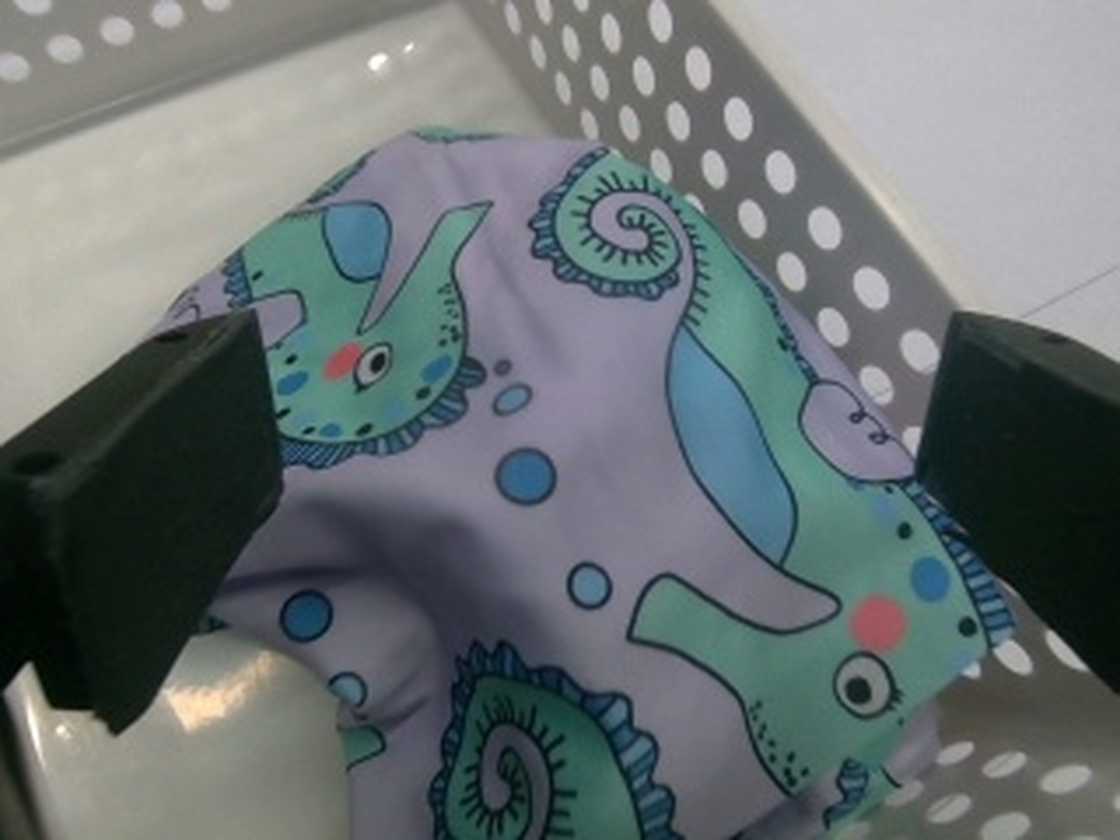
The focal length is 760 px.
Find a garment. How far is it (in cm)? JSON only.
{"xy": [631, 593], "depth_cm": 10.3}
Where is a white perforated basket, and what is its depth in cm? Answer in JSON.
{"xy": [57, 141], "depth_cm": 22.3}
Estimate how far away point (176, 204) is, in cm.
21.8
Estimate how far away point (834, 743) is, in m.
0.11
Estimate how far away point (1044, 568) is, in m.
0.08
